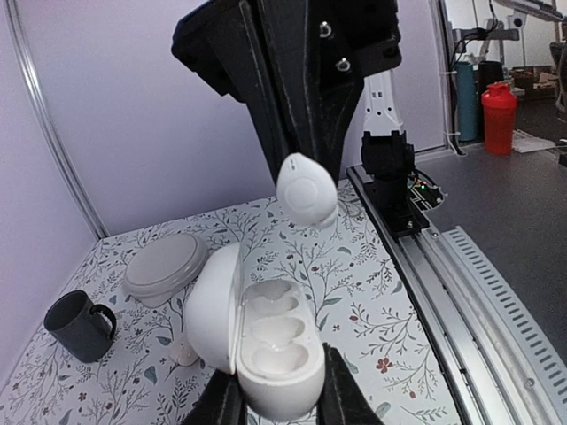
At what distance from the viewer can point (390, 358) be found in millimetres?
291

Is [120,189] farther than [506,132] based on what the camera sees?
Yes

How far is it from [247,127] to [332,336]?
1.637 feet

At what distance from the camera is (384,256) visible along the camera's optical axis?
44.0cm

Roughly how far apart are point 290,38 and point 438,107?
2.363 feet

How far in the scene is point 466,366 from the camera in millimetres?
247

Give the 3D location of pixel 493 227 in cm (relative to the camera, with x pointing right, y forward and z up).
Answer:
(34.6, 41.0, -3.2)

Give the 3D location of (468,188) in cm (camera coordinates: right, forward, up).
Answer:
(37.5, 52.6, 4.1)

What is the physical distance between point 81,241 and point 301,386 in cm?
87.2

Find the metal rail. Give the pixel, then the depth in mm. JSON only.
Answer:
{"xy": [461, 292], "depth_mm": 331}

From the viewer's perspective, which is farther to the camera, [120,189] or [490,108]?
[120,189]

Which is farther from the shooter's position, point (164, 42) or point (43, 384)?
point (164, 42)

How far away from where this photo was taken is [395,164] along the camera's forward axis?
1.528 ft

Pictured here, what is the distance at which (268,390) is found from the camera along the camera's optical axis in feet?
0.21

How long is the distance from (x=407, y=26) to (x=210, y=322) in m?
0.74

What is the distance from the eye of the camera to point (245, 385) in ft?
0.22

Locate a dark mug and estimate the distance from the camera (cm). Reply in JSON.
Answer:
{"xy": [80, 326], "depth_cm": 34.4}

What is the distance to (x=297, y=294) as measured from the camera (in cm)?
9.8

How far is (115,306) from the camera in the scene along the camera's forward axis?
1.594 ft

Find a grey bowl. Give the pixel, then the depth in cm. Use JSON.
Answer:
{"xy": [164, 264], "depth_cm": 52.1}

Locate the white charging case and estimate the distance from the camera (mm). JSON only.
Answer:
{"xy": [270, 341], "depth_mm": 80}
